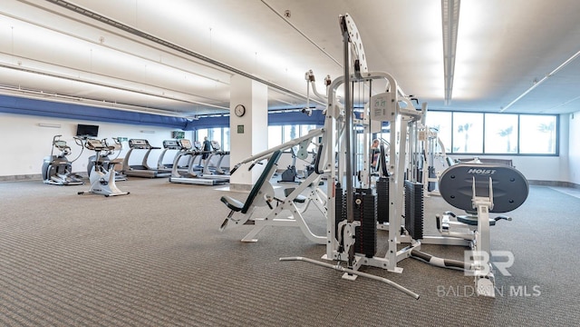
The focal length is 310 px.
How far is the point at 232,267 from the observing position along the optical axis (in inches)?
114

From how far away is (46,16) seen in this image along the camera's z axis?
15.6ft

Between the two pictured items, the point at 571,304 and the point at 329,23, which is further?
the point at 329,23

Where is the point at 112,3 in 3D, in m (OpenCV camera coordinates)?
(-2.48, -2.24, 4.27)

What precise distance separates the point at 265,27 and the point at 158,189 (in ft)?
18.8

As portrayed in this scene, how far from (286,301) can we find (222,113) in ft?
46.6

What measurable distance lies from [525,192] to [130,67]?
26.9 ft

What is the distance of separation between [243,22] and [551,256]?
16.2 feet

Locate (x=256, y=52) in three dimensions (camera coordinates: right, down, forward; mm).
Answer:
(-686, -2240, 6156)

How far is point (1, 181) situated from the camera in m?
10.2

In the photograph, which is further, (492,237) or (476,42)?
(476,42)

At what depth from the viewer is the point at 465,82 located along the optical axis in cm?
733

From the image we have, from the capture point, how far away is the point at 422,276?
2.74 m

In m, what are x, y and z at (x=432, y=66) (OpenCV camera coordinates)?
(2.96, -2.00, 6.33)

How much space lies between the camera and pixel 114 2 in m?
4.25

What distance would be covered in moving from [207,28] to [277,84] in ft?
10.7

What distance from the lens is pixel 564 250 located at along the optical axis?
136 inches

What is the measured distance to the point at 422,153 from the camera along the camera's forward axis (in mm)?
7809

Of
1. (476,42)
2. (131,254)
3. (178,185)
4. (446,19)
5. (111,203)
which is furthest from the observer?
(178,185)

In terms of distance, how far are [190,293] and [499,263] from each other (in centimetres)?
292

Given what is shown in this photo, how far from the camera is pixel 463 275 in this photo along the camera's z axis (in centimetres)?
278

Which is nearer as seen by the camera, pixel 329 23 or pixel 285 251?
pixel 285 251

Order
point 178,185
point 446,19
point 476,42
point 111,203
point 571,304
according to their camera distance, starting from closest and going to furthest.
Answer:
point 571,304
point 446,19
point 476,42
point 111,203
point 178,185
